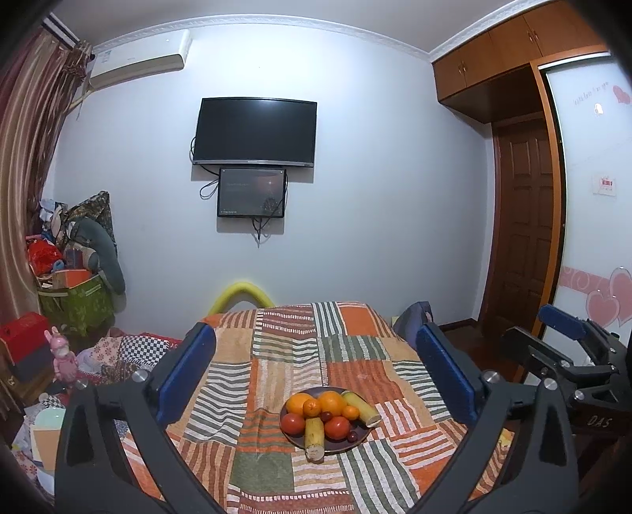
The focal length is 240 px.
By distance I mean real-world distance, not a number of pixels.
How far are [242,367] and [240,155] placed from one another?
113.6cm

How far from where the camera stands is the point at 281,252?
4.936ft

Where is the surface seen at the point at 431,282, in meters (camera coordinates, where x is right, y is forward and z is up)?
(0.936, 1.828, -0.221)

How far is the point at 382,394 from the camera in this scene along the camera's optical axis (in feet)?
1.642

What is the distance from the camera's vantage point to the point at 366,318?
0.871 m

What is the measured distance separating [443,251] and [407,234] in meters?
0.411

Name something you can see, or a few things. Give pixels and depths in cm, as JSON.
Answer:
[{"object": "patchwork quilt", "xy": [277, 356], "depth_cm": 64.4}, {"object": "plate", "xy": [336, 447], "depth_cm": 34.6}]

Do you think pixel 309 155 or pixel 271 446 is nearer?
pixel 271 446

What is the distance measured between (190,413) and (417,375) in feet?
1.965

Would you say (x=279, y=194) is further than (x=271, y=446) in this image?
Yes

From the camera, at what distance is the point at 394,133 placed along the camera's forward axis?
153.1cm

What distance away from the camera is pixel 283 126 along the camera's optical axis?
129.6 cm

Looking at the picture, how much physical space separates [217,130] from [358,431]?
151.4cm

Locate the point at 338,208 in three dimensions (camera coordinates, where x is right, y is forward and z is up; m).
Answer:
(0.135, 1.537, 0.301)

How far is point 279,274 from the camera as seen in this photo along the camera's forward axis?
1526 millimetres

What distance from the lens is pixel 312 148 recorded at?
53.68 inches

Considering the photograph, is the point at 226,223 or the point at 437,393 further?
the point at 226,223

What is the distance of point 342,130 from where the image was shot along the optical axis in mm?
1449
